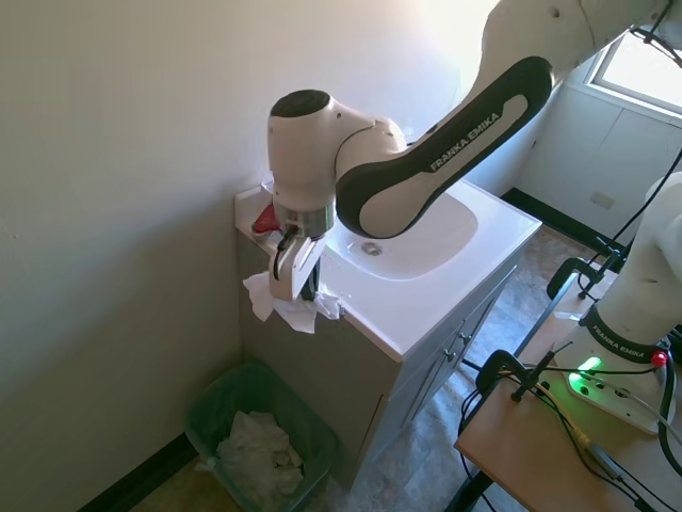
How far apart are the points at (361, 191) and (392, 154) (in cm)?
5.8
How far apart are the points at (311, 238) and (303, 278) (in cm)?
6.1
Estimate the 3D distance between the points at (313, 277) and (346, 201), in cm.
25.2
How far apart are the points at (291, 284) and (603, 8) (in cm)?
45.3
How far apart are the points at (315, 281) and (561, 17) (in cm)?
47.9
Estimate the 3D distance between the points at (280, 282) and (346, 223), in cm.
14.0
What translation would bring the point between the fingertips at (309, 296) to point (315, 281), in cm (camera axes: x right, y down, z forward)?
1.2, -2.7, -2.3
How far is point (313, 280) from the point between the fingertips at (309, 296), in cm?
4.9
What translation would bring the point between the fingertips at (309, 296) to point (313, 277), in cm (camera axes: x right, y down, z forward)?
1.0, -3.3, -4.1
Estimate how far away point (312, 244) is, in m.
0.626
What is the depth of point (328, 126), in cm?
49.0
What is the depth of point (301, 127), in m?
0.480
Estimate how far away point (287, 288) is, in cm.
57.6
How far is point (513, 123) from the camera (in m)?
0.434
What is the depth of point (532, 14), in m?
0.415
